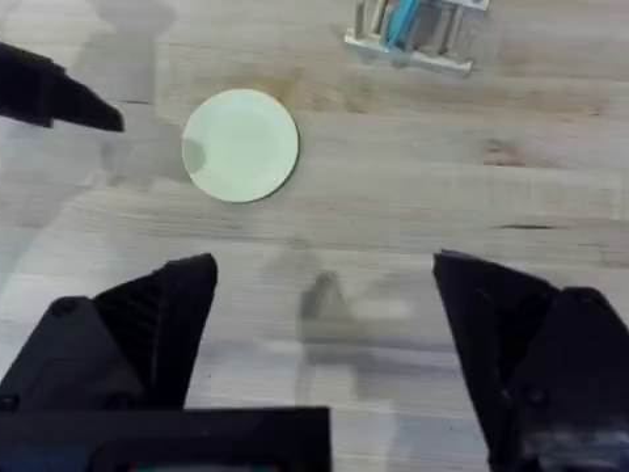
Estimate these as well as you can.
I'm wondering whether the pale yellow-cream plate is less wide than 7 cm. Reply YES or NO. NO.
